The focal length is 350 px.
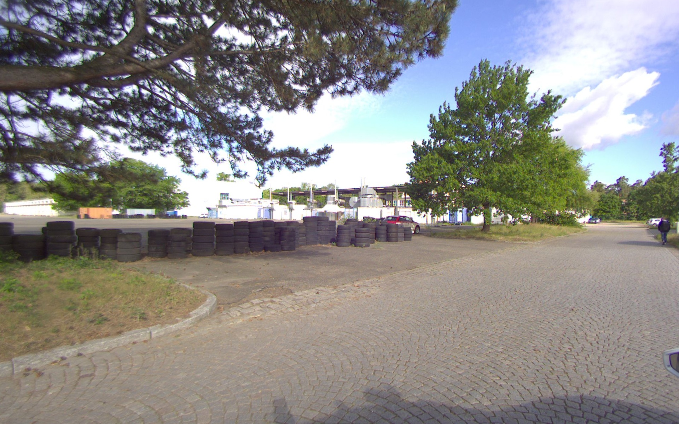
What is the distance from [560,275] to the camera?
8525 millimetres

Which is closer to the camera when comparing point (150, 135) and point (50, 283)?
point (50, 283)

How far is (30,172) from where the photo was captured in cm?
1026

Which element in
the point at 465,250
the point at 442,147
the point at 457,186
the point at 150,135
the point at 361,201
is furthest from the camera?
the point at 361,201

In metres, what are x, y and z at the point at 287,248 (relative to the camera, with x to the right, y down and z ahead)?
(-2.17, 1.30, 13.82)

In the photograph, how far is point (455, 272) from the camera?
359 inches

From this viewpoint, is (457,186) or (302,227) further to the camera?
(457,186)

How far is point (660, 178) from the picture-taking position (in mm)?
57363

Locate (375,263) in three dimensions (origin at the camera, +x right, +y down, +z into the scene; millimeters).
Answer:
(984, 1381, 10200)

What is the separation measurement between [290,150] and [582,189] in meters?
44.6

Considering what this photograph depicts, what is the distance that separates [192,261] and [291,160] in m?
4.09

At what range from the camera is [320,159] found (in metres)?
10.1

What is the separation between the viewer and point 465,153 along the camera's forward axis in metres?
24.2

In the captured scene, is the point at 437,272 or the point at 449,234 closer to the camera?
the point at 437,272

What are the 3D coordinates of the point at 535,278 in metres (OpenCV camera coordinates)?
(4.52, 1.44, 8.13)

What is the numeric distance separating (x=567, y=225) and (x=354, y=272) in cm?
3793

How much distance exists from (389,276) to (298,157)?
407cm

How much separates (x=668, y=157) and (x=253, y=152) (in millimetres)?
76518

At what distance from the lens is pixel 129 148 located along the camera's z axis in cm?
1231

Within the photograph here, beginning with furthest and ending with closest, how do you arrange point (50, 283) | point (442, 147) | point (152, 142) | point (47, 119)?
point (442, 147)
point (152, 142)
point (47, 119)
point (50, 283)

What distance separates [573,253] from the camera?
13598mm

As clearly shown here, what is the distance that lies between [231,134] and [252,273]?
4.75m

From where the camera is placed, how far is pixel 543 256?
40.9 feet
